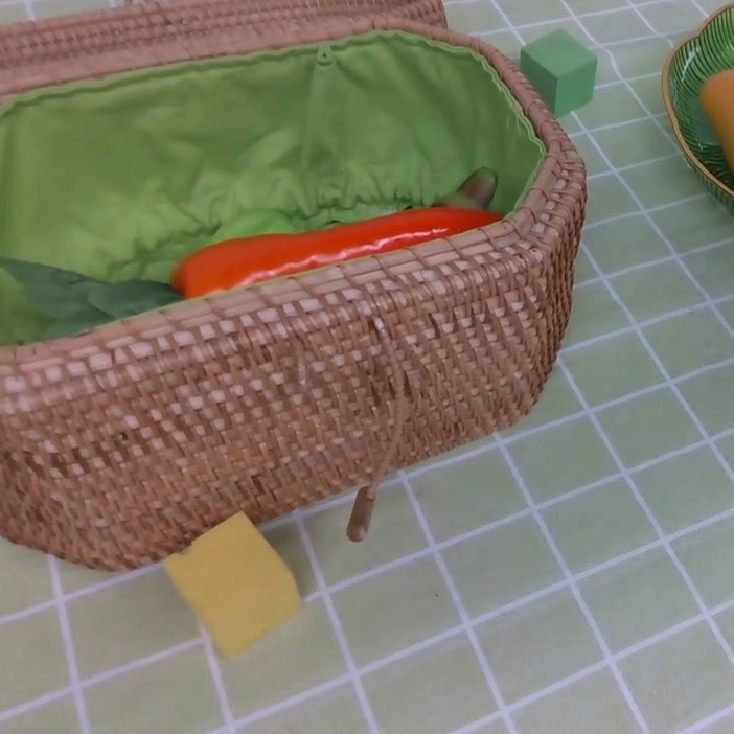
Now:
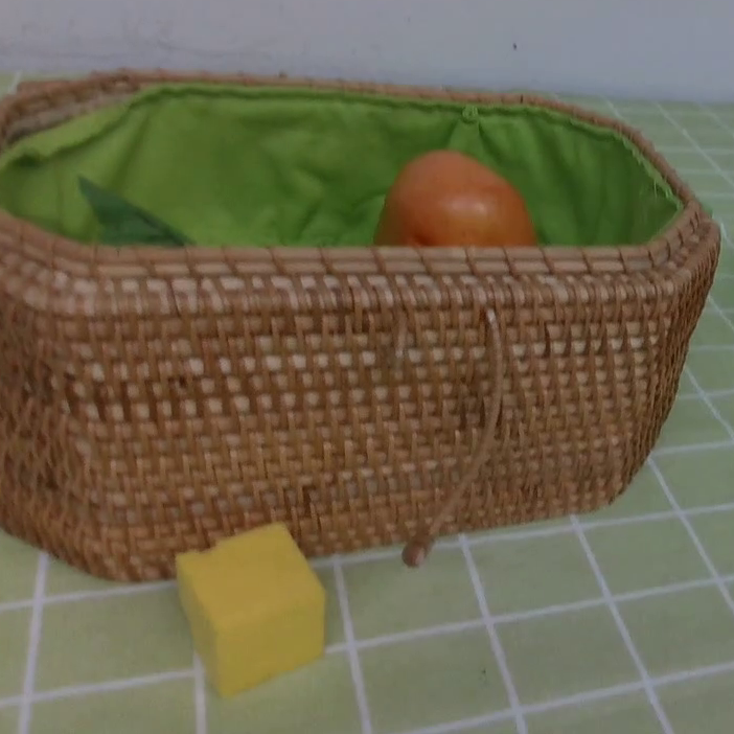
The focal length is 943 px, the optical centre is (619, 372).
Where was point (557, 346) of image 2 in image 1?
[446, 327]
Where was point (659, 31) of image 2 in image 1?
out of view
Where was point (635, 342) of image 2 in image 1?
[516, 305]
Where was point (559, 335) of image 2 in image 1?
[445, 318]
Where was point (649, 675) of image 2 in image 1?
[571, 573]
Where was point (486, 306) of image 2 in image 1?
[372, 316]
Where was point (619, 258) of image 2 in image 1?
[487, 240]
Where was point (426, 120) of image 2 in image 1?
[282, 68]
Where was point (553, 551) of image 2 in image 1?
[481, 467]
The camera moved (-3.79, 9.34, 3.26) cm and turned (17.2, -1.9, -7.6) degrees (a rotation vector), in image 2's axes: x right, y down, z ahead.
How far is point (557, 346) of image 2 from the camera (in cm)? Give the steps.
Match in image 1: (446, 327)
Lens distortion: small
Corrected for the turn = (446, 327) rotated by (-17.2, 1.9, 7.6) degrees = (462, 593)
Shift in y = 593 − 346 = 247 px
Pixels from centre = 593 − 372 = 221 px
Depth = (focal length × move down − pixels from centre × move ahead) ÷ shift = (943 × 9.34 − 221 × 3.26) ÷ 247 = (8807.62 − 720.46) ÷ 247 = 8087.16 ÷ 247 = 32.7 cm
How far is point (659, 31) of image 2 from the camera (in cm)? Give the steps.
Match in image 1: out of view, so can't triangulate
Estimated depth ≈ 83.0 cm
